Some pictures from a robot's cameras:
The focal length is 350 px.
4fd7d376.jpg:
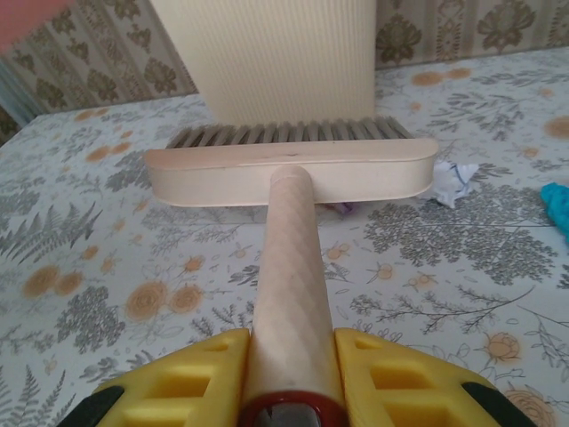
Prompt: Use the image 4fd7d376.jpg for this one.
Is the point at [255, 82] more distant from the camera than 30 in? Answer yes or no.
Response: no

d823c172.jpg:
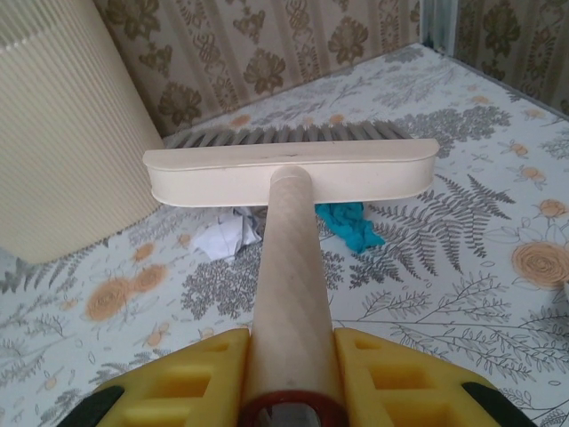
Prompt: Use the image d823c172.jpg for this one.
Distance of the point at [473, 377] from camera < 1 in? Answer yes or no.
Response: no

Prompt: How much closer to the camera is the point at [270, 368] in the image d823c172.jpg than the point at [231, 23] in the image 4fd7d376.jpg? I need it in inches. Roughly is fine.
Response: 9 in

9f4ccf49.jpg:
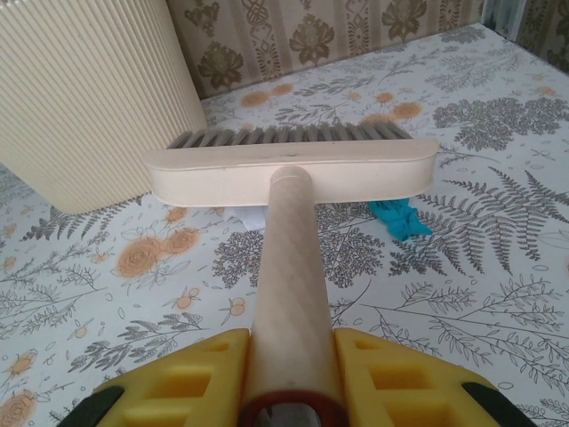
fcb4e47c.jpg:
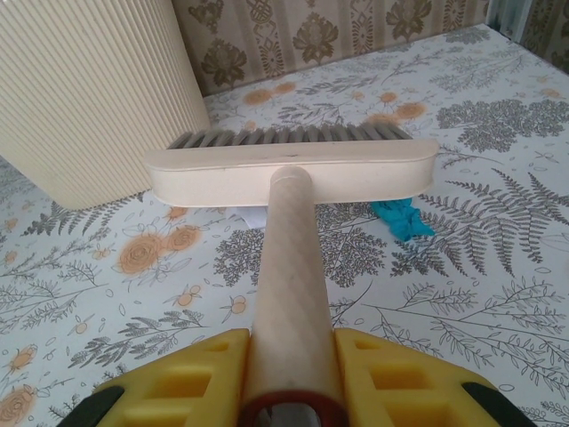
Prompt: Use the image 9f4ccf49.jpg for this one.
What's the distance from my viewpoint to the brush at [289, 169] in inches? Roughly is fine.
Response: 7 in

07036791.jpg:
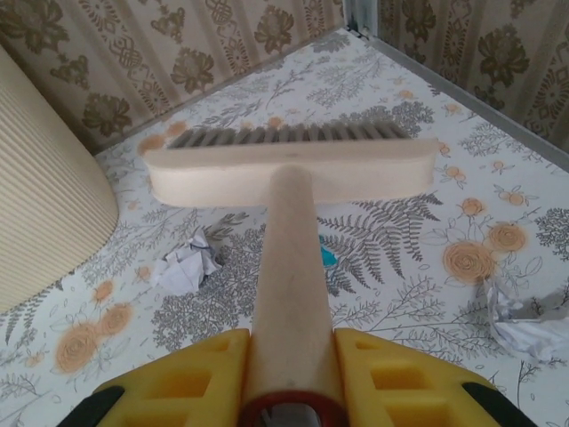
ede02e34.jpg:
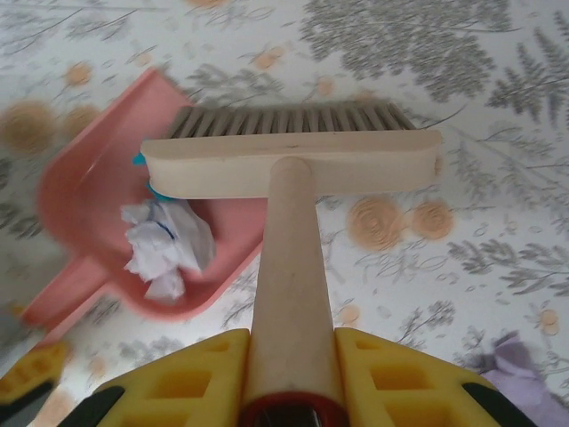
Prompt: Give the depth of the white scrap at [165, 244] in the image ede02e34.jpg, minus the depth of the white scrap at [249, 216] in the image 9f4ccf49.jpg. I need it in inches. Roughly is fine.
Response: -3 in

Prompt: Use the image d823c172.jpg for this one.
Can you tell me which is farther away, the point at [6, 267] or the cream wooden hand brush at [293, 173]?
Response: the point at [6, 267]

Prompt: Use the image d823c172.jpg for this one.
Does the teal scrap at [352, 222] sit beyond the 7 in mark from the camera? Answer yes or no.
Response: yes

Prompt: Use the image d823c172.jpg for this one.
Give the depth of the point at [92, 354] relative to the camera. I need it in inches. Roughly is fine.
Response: 11 in

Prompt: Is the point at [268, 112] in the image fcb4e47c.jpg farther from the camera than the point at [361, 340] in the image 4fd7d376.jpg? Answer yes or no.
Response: yes

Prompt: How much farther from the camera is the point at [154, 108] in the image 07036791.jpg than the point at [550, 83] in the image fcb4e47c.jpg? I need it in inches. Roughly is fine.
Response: 6 in

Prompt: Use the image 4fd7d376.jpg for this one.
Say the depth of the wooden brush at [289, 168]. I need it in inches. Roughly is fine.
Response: 7 in

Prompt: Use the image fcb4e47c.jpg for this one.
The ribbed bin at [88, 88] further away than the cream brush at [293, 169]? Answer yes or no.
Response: yes

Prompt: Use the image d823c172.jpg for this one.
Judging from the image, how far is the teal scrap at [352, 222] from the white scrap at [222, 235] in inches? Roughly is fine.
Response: 4 in

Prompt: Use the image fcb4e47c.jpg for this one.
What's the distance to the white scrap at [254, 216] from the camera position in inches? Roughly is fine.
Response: 12 in

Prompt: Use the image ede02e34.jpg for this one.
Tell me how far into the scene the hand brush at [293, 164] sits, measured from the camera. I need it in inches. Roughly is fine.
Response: 6 in

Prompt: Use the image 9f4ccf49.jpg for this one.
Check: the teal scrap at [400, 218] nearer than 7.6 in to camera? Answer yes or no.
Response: no

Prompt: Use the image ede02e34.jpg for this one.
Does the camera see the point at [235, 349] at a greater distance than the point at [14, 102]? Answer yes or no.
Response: no

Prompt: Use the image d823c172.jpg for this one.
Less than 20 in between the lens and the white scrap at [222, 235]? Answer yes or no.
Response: yes

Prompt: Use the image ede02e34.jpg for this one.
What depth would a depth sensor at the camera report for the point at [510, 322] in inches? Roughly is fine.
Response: 9 in

